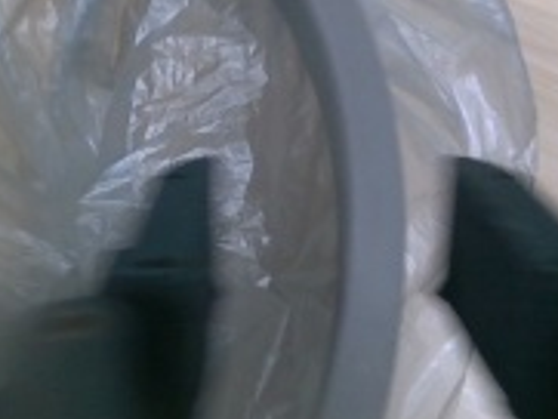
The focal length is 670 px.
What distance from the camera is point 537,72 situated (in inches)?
15.56

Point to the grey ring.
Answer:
(359, 109)

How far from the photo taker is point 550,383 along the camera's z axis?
0.080 metres

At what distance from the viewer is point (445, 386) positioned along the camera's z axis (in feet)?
1.106

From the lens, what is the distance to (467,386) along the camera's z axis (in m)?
0.337

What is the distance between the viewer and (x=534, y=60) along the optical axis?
399 millimetres
